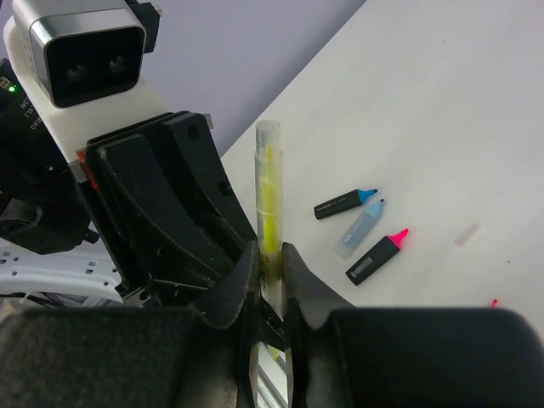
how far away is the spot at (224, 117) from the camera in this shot 74.0 centimetres.
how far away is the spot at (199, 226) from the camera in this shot 17.9 centimetres.
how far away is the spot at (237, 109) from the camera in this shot 74.7 centimetres.
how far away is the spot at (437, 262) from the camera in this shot 39.9 centimetres.
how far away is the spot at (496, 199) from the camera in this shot 40.2 centimetres.
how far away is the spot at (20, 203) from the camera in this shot 24.8 centimetres.
